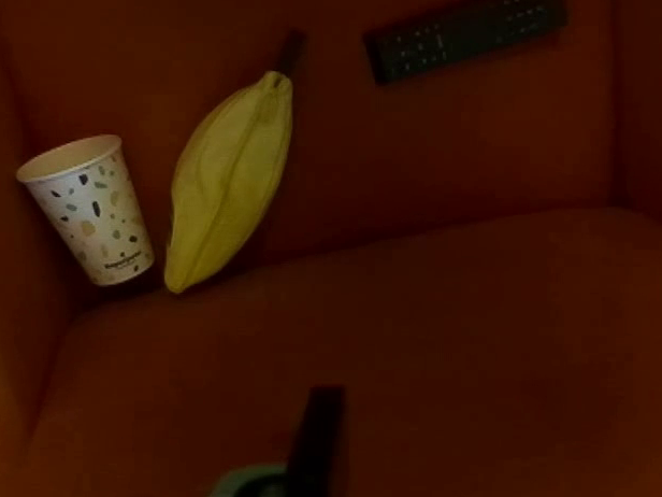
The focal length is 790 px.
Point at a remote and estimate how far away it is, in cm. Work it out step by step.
Pixel: (466, 30)
Edge pixels: (371, 59), (563, 1)
Apparent size = sqrt((563 - 371)^2 + (59 - 1)^2) = 201 px
Real size: about 18.2 cm
Distance from the camera = focal length * real size / apparent size = 790 * 18.2 / 201 = 71.5 cm
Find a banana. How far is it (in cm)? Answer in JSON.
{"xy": [232, 181], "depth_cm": 69.1}
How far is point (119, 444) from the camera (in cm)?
55.4
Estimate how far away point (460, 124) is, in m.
0.761
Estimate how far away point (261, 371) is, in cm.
60.9
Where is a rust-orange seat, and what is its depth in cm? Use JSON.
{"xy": [452, 142], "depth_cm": 76.5}
